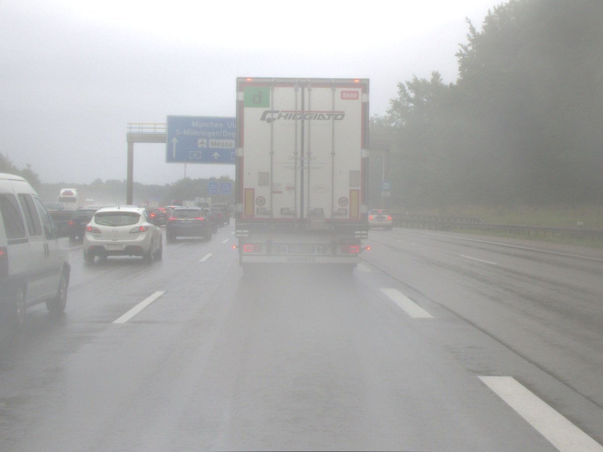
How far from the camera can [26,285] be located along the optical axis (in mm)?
14125

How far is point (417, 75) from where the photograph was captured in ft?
81.8

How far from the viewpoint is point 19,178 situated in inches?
601

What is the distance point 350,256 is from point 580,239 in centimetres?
3754

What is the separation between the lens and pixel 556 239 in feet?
212

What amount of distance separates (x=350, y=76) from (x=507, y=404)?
51.4ft

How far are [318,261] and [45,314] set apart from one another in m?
11.6

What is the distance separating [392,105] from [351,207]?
2.12 m

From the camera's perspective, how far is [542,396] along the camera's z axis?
10262mm

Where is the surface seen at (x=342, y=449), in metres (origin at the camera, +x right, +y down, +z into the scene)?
(0.78, 4.26, 24.72)

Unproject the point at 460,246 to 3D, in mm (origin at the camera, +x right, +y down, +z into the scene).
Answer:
(3052, 393, 24773)

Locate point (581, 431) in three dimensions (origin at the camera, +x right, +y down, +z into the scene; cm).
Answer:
(189, 138, 870)

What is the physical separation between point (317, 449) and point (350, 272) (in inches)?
136

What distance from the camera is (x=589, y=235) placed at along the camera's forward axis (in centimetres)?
6202

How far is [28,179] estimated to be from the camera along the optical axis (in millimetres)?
15725

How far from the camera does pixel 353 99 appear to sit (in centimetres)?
2495

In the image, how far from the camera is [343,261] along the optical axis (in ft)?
82.2
